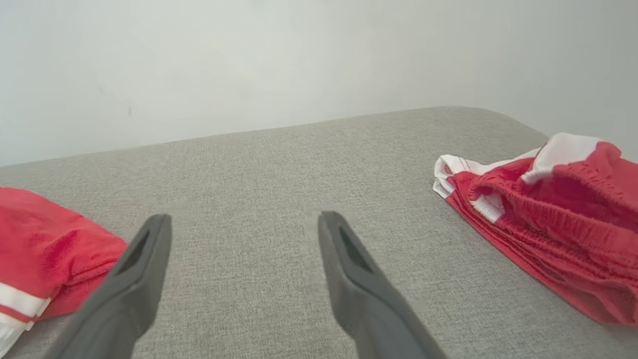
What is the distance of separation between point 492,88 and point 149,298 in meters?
0.699

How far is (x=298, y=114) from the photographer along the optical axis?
2.046 ft

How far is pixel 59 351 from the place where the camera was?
0.059m

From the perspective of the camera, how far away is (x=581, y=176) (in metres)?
0.235

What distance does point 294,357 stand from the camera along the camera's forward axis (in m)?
0.178

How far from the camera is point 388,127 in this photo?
1.430ft

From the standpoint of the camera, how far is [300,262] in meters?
0.233

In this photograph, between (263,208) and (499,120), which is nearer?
(263,208)

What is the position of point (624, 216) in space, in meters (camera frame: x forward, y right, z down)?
(0.215, 0.159, 0.020)

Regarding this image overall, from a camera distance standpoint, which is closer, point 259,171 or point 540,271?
point 540,271

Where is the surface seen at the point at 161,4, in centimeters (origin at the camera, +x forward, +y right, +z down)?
(50.9, -22.0, -24.7)

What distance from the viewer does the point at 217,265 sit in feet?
0.746

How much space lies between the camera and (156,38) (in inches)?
20.70

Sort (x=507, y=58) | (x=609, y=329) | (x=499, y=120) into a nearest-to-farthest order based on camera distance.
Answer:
(x=609, y=329), (x=499, y=120), (x=507, y=58)

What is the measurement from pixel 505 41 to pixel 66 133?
0.712m

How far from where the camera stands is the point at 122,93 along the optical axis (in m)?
0.544

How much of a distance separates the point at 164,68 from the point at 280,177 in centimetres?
34.1

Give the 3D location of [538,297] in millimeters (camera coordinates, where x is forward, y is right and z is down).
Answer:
(219, 121, 66)

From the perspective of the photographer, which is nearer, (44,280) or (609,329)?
(44,280)

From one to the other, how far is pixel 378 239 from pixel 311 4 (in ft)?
1.384

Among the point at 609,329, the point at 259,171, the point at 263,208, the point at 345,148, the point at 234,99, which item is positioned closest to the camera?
the point at 609,329

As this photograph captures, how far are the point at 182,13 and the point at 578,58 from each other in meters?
0.633

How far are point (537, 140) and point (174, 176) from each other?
0.366 metres
